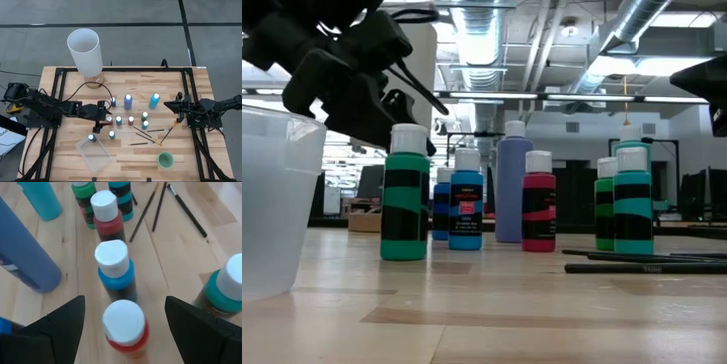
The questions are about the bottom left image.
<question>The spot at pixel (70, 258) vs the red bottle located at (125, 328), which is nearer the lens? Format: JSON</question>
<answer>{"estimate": "red bottle located at (125, 328)"}</answer>
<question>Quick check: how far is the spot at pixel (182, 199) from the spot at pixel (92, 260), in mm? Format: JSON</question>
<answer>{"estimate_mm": 193}</answer>
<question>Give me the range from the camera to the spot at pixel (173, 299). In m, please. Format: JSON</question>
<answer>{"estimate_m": 0.098}</answer>
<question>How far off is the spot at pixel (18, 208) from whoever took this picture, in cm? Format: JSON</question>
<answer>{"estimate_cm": 35.7}</answer>
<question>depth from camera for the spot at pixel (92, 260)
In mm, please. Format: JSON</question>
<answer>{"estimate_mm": 251}</answer>
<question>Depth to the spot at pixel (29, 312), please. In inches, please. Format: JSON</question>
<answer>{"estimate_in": 8.6}</answer>
